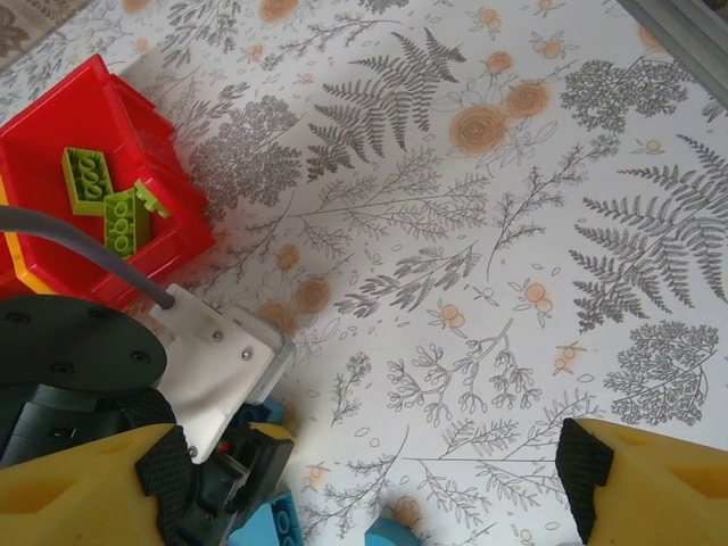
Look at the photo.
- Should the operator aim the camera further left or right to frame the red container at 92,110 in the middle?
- left
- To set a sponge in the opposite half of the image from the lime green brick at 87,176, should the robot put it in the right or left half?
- right
